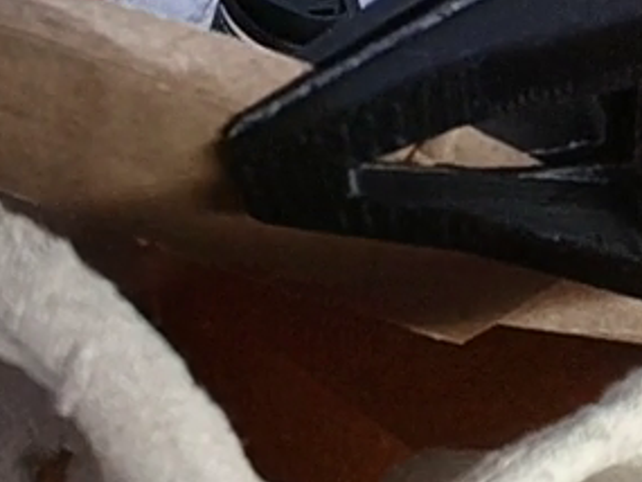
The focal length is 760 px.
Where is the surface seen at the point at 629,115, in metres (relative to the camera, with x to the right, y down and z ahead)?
(0.045, -0.017, 0.104)

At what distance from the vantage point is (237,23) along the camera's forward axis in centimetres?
40.8

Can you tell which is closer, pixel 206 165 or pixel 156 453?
pixel 156 453

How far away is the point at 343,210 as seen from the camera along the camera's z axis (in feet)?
0.33

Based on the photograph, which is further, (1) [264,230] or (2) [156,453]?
(1) [264,230]

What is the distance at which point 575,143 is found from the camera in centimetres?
11.4

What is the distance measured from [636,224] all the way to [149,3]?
48.8 cm

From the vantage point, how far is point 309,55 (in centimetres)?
9.6

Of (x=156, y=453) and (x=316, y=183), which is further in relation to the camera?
(x=316, y=183)

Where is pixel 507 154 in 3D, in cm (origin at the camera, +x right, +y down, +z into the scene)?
(2.8, -1.2, 11.0)

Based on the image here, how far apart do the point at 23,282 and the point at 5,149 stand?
0.04m

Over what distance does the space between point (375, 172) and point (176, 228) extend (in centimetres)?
3.1

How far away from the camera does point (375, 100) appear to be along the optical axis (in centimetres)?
8.7

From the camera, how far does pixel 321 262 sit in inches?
4.83

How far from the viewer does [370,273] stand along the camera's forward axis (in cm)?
12.7

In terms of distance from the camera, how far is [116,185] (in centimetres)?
10.3

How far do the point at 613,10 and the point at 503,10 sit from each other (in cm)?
1.4

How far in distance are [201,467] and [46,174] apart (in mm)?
58

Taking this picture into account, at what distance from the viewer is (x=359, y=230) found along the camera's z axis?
4.10 inches

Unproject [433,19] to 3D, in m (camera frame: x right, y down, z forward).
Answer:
(0.014, -0.026, 0.087)
